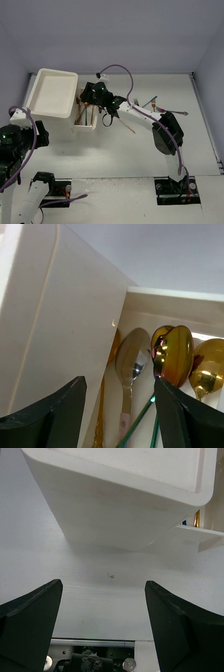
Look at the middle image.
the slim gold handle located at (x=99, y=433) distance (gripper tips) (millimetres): 127
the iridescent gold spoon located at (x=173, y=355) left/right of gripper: right
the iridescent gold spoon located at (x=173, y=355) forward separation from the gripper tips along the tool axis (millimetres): 42
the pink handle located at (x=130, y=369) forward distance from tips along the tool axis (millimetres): 55
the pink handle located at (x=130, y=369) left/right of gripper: right
